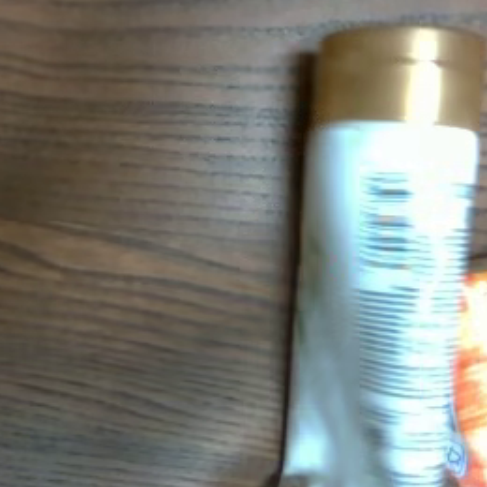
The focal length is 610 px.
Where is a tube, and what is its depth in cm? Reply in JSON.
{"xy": [392, 148], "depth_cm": 16.8}
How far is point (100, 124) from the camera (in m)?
0.20
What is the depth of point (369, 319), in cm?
17.9
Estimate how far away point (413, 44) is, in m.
0.17
